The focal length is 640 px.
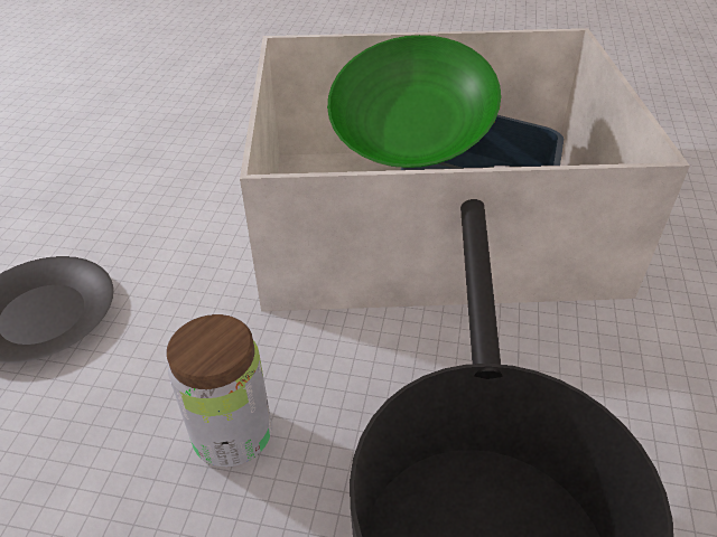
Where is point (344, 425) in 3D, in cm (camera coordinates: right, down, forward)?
(-1.3, 14.1, 57.4)

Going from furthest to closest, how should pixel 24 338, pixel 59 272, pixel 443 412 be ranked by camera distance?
pixel 59 272
pixel 24 338
pixel 443 412

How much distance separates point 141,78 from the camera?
41.99 inches

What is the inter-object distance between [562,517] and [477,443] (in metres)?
0.086

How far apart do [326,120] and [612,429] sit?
0.558 meters

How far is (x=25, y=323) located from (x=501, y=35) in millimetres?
635

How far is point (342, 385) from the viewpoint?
1.991 feet

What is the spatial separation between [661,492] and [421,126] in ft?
1.445

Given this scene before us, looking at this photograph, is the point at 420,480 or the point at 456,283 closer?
the point at 420,480

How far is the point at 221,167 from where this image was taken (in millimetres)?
875

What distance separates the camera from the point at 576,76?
0.820 meters

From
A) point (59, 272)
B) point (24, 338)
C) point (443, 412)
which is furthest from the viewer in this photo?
point (59, 272)

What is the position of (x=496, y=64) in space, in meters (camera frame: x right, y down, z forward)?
(0.175, -0.259, 0.812)

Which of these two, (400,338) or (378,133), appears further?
(378,133)

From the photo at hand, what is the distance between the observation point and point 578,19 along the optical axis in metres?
1.234

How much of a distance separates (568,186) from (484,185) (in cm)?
7.7

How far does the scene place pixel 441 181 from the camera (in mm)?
572

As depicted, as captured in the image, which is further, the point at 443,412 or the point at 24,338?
the point at 24,338

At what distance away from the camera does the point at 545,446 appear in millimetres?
516

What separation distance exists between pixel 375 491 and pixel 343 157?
503 millimetres

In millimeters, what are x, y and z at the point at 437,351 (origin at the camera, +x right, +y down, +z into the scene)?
(78, 83, 636)

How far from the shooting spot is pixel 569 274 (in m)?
0.659

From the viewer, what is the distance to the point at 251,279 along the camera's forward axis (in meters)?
0.714
